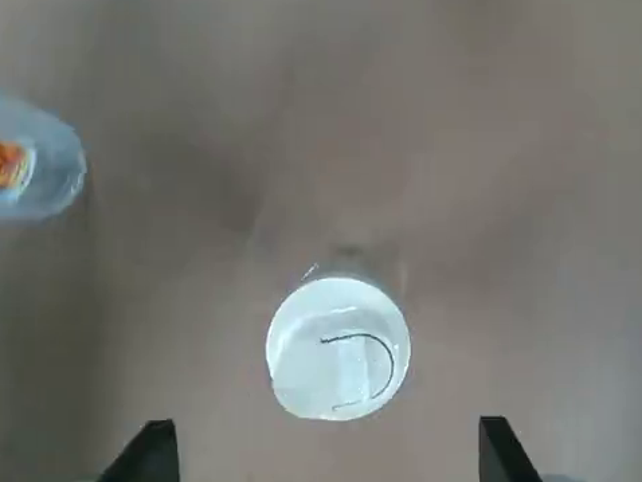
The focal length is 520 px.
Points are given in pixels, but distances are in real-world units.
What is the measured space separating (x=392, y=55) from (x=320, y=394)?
324 millimetres

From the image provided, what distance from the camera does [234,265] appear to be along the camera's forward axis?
0.44 meters

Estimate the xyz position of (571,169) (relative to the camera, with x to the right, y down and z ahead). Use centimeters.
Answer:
(21.1, -6.0, 42.2)

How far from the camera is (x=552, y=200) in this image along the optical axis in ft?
1.39

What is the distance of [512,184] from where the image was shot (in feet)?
1.39

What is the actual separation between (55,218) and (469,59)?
0.36 metres

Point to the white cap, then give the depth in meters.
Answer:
(335,361), 0.181 meters

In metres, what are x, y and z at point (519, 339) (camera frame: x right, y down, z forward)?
(0.168, 0.083, 0.429)

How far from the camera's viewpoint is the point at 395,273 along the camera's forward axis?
1.414ft

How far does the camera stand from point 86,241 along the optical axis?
0.44 meters

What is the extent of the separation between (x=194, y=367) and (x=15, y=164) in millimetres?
201

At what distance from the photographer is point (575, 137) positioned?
16.55 inches

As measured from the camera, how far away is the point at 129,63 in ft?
1.42

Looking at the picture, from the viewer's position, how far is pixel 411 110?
425 mm

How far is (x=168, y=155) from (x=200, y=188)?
0.124ft
